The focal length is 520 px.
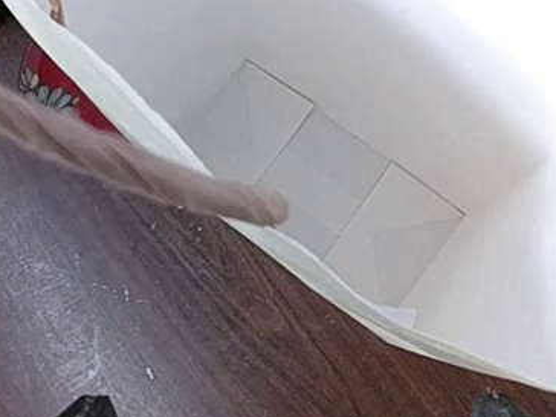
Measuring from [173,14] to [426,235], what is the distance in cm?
23.0

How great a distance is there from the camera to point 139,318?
36.5 cm

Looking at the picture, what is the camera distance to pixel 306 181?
0.376 meters

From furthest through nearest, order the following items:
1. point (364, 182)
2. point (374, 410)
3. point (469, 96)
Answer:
point (364, 182), point (374, 410), point (469, 96)

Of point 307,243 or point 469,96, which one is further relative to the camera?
point 307,243

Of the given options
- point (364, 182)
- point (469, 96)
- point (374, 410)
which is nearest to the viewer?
point (469, 96)

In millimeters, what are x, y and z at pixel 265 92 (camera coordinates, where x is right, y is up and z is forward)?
(-10, 89, 390)

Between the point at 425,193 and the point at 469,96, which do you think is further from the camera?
the point at 425,193

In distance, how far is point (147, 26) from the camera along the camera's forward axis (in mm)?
257

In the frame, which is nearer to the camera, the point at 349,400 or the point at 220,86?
the point at 349,400

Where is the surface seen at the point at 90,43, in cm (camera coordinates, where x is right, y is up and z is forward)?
(-9.0, 7.7, 22.9)

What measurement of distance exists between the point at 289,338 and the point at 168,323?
0.087 m

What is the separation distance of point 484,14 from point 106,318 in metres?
0.319

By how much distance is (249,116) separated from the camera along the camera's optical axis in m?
0.387

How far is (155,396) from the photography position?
0.354 m

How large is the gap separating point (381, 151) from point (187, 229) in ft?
0.501

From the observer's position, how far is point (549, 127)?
0.691 ft

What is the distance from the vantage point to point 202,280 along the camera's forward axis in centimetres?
36.8

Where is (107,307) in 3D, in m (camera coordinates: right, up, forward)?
(-0.126, -0.075, 0.367)

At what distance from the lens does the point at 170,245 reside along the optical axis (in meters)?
0.374

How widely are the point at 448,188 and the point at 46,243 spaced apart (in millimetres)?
304

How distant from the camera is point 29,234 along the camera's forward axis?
1.248 ft

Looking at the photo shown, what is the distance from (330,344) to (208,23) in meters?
0.229
